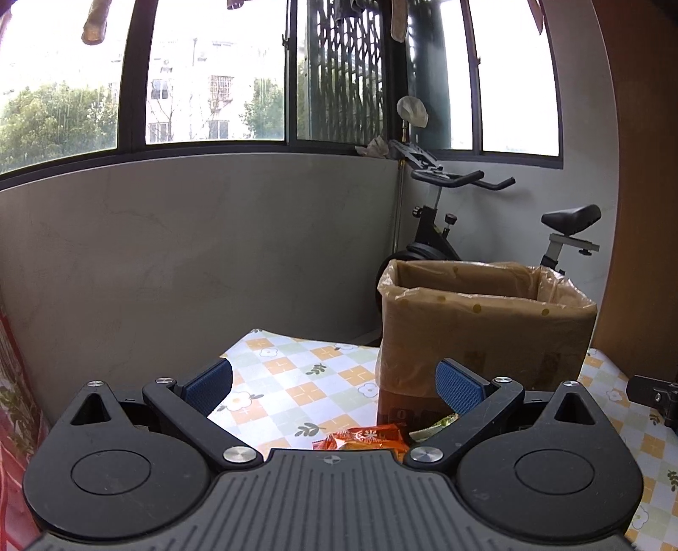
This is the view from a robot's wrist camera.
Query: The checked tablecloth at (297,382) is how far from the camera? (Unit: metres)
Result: Estimated at 0.56m.
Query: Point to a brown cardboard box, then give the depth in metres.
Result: (487,335), 0.34m
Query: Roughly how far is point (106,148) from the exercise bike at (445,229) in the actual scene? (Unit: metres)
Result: Somewhere around 1.33m.
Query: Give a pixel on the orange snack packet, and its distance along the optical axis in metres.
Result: (365,439), 0.35m
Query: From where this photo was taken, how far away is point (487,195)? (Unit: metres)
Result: The camera is 1.35m from point (487,195).
